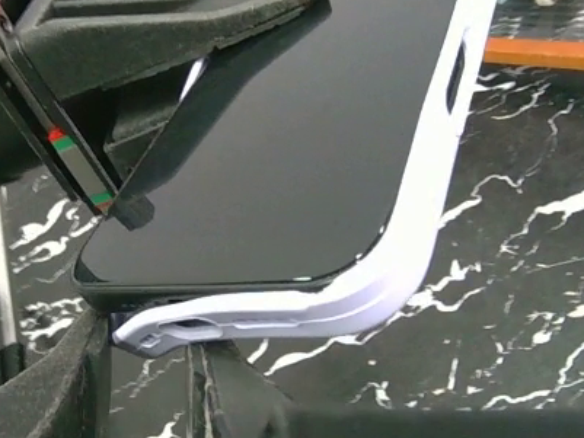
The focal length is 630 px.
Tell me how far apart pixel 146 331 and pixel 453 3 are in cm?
8.8

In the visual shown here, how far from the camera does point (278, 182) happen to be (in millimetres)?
115

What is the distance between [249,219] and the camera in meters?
0.111

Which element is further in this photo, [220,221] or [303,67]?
[303,67]

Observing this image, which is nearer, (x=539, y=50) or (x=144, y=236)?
(x=144, y=236)

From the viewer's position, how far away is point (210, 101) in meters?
0.151

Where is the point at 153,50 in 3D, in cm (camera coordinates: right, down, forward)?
(-3.8, -4.5, 16.8)

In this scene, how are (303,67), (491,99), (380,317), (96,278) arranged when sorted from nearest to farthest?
(380,317) < (96,278) < (303,67) < (491,99)

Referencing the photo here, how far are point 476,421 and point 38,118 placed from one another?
17.3 cm

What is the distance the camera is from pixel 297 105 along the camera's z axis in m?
0.132

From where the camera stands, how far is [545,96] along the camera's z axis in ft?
1.405

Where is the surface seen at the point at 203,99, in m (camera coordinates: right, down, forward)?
(-0.022, -0.029, 0.154)

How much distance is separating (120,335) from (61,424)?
1.24 inches

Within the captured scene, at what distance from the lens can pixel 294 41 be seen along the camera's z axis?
0.155 m

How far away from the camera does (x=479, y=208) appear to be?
38.9 cm

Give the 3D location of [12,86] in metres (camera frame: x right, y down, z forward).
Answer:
(-0.081, -0.039, 0.174)

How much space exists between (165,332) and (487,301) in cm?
26.7

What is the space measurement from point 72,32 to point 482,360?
25.2 centimetres

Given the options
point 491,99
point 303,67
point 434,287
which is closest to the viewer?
point 303,67

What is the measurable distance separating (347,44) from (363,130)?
33mm

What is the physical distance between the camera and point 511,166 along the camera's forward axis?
40.1 centimetres

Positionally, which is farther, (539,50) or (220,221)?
(539,50)

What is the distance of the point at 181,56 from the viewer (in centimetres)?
16.9
